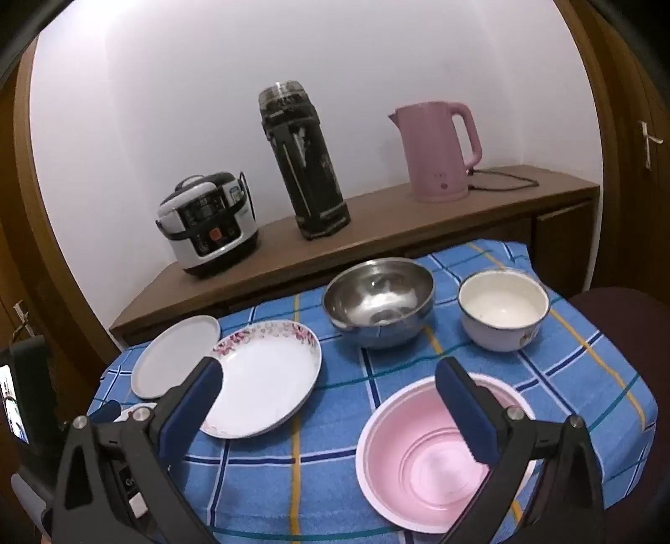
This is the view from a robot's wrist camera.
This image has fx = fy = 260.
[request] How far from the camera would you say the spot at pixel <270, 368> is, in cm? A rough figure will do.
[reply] That's 29 cm.
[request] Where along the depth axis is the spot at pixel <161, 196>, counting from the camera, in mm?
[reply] Close to 714 mm.
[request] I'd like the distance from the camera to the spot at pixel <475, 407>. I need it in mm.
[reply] The spot at pixel <475, 407> sits about 73 mm away.
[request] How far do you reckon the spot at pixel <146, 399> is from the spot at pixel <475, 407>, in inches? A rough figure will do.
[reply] About 16 in.
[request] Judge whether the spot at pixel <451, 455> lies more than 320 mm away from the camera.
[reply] no
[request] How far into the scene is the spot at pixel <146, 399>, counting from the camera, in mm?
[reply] Somewhere near 294 mm.
